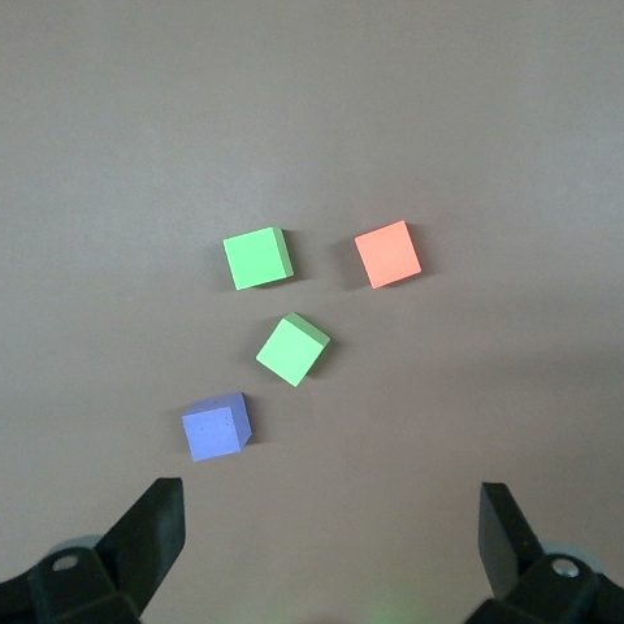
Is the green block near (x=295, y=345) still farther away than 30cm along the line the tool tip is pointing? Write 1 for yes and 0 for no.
1

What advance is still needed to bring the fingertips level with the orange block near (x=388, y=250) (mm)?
426

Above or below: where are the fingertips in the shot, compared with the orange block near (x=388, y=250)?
below

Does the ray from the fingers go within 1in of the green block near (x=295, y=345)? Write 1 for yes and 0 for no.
0

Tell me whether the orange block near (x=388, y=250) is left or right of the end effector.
right

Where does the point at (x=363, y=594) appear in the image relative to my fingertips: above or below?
below

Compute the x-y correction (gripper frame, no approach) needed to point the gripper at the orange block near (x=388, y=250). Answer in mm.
right: 37, then up: 103

